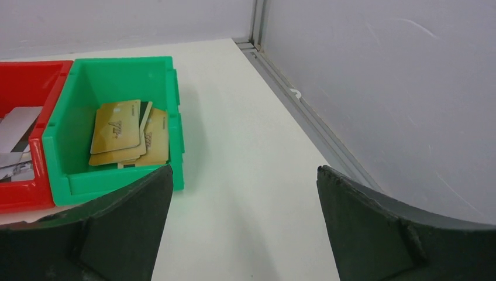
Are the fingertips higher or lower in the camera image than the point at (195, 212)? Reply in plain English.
The fingertips are higher in the camera image.
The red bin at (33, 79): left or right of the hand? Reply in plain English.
Should be left.
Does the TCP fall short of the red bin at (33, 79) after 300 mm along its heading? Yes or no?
no
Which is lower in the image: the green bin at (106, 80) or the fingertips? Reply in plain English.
The fingertips are lower in the image.
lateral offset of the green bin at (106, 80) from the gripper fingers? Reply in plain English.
Something like 185 mm left.
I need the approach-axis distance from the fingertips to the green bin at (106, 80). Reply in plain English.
About 192 mm.
